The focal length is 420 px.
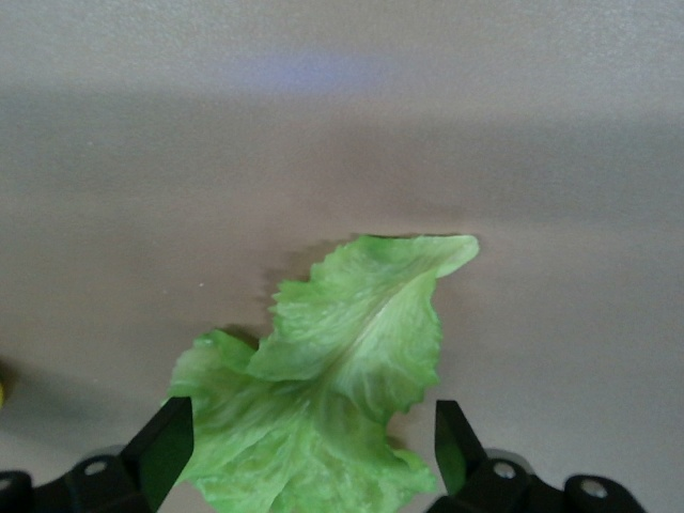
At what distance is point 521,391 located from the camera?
167 millimetres

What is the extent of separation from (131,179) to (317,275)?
0.235 feet

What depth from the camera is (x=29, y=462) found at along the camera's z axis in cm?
20.3

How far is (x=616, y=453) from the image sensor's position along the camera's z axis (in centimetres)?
17.8

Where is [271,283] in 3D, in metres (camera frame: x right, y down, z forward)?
(-0.027, 0.009, 0.154)

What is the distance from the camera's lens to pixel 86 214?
0.147m

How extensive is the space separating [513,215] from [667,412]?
0.112m

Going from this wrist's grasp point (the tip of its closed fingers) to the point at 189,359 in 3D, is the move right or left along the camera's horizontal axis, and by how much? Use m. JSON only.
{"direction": "left", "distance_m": 0.048}

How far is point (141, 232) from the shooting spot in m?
0.149

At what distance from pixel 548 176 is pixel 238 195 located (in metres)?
0.102

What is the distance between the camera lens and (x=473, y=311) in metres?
0.153

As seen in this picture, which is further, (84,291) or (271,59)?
(84,291)

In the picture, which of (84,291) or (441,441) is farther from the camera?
(84,291)

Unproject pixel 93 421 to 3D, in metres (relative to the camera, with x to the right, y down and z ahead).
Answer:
(-0.116, 0.076, 0.189)

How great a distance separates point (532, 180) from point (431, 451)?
0.124 m

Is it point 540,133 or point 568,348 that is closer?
point 540,133

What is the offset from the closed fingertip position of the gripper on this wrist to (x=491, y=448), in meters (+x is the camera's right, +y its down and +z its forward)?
(0.075, 0.023, 0.015)

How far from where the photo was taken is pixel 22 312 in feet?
0.546

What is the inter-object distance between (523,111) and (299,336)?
0.102 meters

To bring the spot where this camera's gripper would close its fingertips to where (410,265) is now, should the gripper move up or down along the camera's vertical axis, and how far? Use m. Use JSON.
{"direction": "up", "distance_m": 0.057}

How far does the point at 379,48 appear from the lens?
0.120 meters

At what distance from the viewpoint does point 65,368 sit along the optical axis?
17.7 cm

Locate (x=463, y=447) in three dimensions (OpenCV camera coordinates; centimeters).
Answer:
(3.3, 5.3, 11.5)

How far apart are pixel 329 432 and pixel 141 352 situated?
85 millimetres

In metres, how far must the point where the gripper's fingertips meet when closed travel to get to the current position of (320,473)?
0.037
